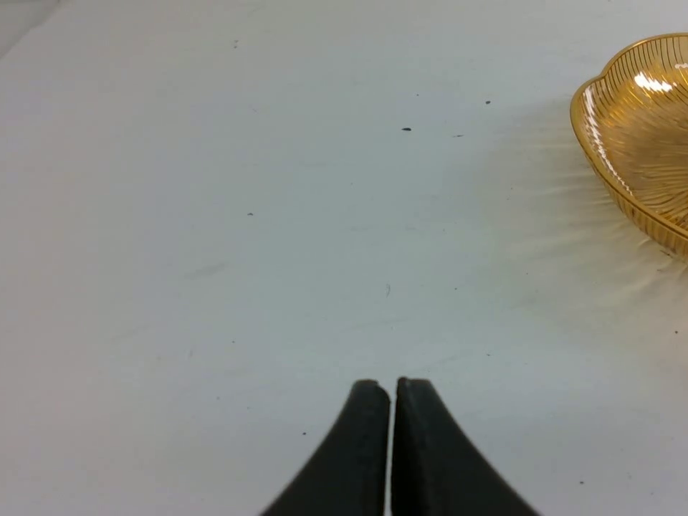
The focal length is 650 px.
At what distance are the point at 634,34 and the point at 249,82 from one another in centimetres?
30.5

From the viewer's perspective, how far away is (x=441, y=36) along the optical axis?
531 millimetres

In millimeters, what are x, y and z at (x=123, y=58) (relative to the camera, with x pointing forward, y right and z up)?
(546, -180, 164)

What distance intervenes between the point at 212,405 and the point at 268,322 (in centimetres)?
5.0

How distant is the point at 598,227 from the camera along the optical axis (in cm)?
33.5

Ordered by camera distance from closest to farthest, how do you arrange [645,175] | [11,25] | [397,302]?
[397,302] → [645,175] → [11,25]

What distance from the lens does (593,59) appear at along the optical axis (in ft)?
1.569

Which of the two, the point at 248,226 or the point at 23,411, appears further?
the point at 248,226

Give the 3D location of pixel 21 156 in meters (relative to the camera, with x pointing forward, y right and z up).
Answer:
(0.443, -0.213, 0.067)

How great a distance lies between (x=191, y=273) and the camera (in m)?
0.339

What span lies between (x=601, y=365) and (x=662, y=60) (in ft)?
0.718

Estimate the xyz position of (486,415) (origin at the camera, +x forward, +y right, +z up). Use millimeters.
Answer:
(256, 57, -63)

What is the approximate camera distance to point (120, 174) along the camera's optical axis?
1.364 ft

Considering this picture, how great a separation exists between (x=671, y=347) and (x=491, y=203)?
0.125 meters

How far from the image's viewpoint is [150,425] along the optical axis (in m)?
0.270

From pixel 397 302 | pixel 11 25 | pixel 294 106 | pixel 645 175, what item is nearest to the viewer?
pixel 397 302

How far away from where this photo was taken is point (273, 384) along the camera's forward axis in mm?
279

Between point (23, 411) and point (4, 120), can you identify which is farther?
point (4, 120)

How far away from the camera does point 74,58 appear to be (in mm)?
554

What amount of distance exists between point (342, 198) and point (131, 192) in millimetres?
129

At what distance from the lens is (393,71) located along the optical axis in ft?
1.612

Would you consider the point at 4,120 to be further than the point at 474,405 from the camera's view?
Yes

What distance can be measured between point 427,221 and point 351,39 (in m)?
0.253
